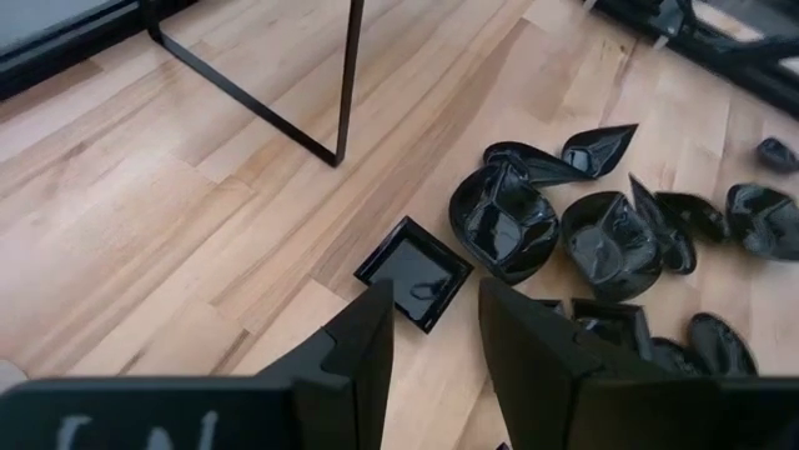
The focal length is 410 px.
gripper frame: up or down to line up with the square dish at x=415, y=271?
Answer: down
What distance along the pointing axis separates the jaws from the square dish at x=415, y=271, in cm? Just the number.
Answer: 16.0
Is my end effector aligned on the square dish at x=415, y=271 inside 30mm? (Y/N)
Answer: N
